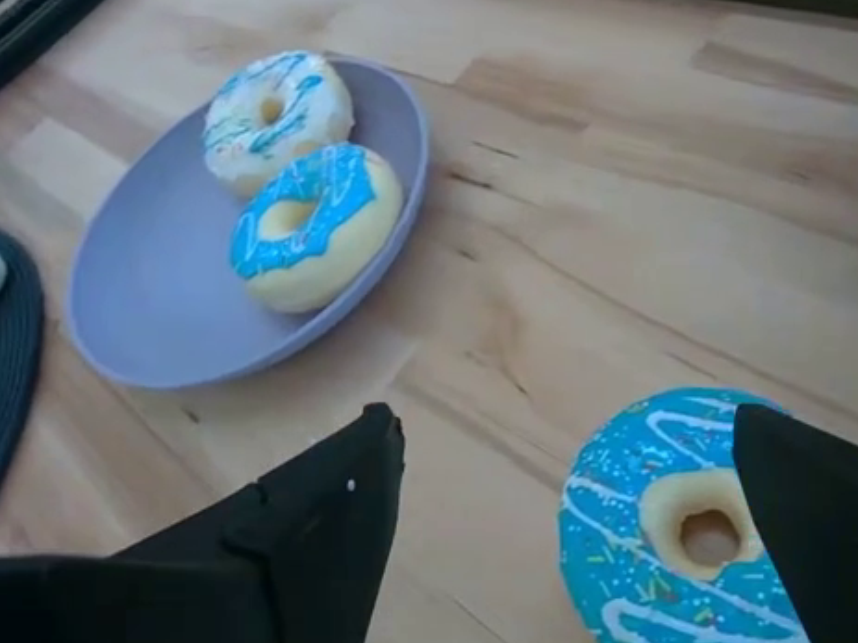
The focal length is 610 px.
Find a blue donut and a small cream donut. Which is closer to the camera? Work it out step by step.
Blue donut: at (653, 614), depth ~ 14.9 cm
Small cream donut: at (278, 113), depth ~ 30.2 cm
Comparison: 14.9 < 30.2
Closer to the camera: blue donut
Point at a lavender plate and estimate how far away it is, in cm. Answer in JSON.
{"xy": [171, 328], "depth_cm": 28.5}
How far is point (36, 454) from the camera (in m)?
0.283
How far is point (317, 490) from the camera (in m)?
0.073
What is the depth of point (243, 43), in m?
0.424
